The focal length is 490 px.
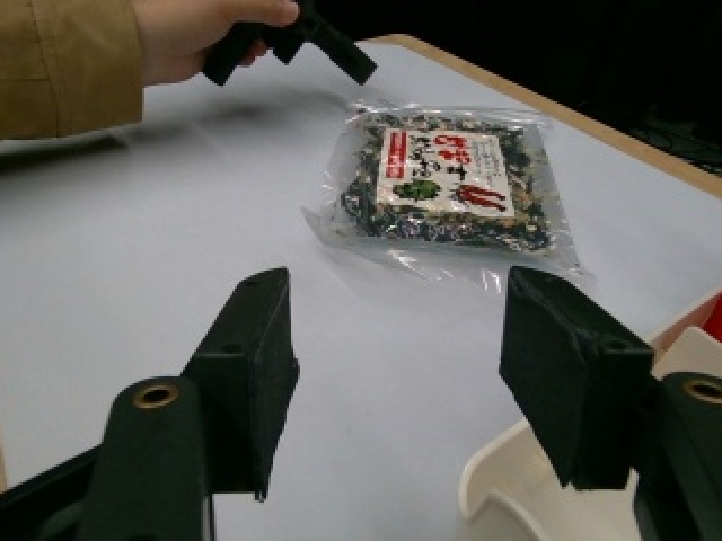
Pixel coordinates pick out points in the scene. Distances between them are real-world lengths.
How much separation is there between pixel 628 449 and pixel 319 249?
0.28m

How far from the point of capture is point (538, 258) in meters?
0.32

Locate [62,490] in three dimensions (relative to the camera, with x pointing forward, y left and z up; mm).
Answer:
(61, 38, -28)

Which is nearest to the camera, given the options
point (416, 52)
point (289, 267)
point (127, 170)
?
point (289, 267)

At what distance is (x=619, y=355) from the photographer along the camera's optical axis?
7.0 cm

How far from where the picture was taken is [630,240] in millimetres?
356

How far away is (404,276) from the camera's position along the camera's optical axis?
32.0 centimetres

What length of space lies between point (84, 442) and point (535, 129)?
41.8cm

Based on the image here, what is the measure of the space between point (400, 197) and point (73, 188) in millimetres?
254

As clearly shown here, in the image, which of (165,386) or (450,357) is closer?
(165,386)

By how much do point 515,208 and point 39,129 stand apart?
357mm

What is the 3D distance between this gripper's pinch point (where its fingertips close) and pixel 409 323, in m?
0.18

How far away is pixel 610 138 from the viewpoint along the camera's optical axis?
50.1 centimetres

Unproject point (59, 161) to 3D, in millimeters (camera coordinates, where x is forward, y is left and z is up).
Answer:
(405, 251, 91)

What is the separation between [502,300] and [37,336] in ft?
0.90

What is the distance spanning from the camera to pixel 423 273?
32.0 cm

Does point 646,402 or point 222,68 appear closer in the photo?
point 646,402

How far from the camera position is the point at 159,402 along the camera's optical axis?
0.214 feet

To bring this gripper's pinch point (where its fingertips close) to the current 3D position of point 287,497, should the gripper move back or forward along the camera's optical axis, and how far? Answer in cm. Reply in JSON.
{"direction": "forward", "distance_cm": 10.3}

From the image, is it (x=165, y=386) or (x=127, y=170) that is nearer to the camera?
(x=165, y=386)

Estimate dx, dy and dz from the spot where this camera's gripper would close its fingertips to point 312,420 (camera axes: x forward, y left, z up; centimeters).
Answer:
(13.0, 3.2, -6.8)

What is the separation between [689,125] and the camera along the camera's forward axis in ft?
6.27

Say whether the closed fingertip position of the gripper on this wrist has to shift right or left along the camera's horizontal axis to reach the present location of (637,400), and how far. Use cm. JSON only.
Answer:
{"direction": "right", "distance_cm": 3.3}

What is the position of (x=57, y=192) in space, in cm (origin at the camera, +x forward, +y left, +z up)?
(37.3, 23.3, 6.0)

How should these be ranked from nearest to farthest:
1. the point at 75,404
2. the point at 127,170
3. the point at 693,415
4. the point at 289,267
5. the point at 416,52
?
the point at 693,415
the point at 75,404
the point at 289,267
the point at 127,170
the point at 416,52

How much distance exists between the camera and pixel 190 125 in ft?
1.50

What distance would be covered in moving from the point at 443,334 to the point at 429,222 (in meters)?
0.09
